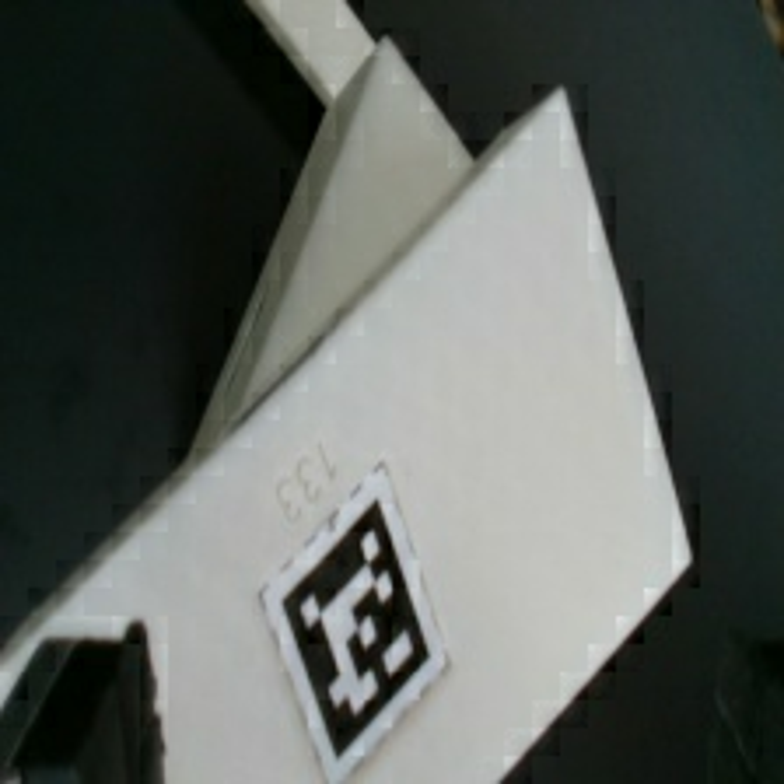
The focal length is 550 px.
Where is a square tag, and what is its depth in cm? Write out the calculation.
Pixel: (351, 621)
Edge pixels: (281, 652), (425, 599)
Size in the image = sqrt((425 - 281)^2 + (652 - 599)^2) = 153 px
Actual size ≈ 2.6 cm
Depth = focal length * actual size / size in the image = 550 * 2.6 / 153 = 9.3 cm
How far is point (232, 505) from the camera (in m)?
0.09
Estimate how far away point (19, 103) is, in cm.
22.6
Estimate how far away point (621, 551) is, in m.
0.10
